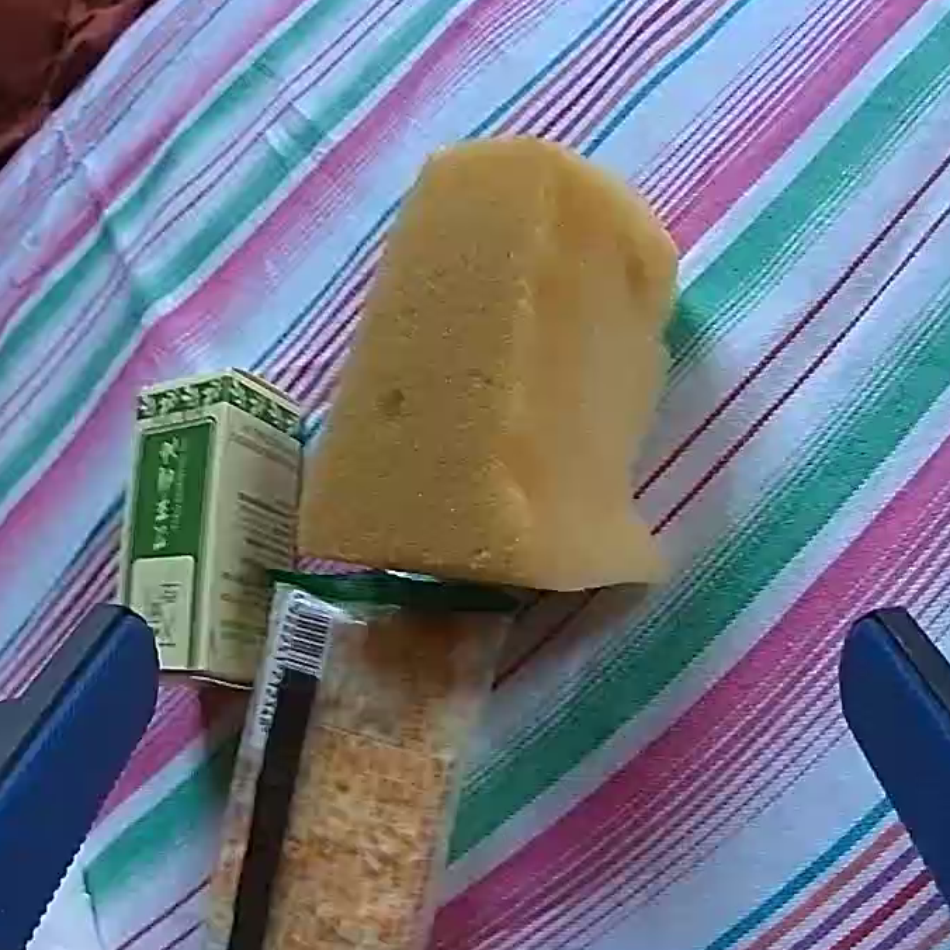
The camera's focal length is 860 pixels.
required jaw opening for the yellow sponge - 59 mm
farther item, the green box vs the cracker packet - the green box
